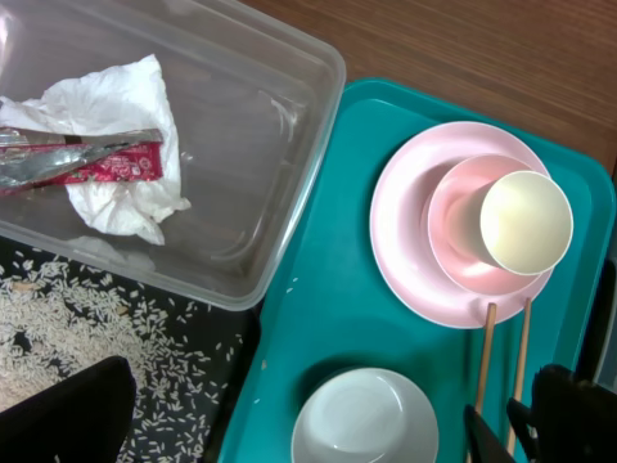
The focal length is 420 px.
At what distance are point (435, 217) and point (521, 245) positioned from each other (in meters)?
0.077

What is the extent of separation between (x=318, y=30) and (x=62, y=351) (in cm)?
35.2

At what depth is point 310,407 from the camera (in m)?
0.360

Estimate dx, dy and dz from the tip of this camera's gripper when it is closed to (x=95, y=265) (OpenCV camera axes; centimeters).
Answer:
(-13.5, -1.3, 16.9)

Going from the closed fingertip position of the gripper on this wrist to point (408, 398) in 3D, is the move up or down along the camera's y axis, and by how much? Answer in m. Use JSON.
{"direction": "down", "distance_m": 0.113}

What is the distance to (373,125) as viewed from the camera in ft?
1.249

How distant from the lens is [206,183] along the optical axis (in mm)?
364

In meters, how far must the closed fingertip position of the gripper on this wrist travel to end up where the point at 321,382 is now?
0.287

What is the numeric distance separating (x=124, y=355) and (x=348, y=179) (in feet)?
0.795

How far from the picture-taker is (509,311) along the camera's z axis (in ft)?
1.219

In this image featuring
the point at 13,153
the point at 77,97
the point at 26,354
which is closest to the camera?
the point at 13,153

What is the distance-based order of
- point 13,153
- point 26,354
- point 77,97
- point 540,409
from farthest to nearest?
point 26,354
point 77,97
point 13,153
point 540,409

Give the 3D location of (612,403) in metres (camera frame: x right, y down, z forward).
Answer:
(0.053, 0.030, 0.069)

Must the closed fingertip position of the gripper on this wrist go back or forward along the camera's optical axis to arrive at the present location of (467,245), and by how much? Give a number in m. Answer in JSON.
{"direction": "forward", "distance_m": 0.220}

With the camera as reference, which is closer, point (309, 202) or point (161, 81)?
point (161, 81)

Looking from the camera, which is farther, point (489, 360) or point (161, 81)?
point (489, 360)

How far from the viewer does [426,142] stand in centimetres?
37.0

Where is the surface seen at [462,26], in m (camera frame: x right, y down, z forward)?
(0.150, -0.200, 0.396)

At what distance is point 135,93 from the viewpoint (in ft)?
1.090

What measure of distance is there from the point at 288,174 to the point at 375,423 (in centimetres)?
23.7

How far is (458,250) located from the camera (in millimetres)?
338

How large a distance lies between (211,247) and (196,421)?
0.148m

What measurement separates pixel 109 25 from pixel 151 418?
1.088 ft

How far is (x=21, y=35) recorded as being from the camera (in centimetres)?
35.4

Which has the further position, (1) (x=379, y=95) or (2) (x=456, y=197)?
(1) (x=379, y=95)

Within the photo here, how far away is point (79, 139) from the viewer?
0.287m

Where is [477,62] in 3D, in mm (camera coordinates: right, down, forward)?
(165, -165, 397)
